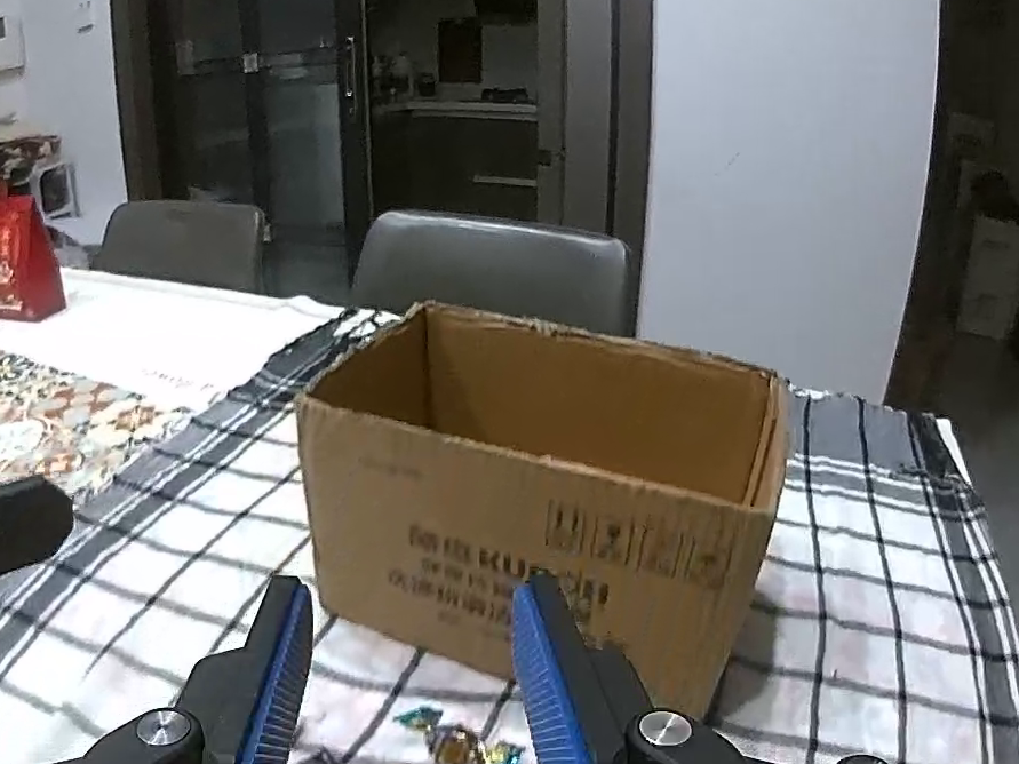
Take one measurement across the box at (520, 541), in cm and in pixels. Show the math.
True size ≈ 20.6 cm
Edges: (495, 674), (562, 329)
Apparent size = sqrt((562 - 495)^2 + (674 - 329)^2) = 351 px
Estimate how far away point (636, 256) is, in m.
1.463
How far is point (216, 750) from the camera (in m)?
0.077
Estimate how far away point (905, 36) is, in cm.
97.2
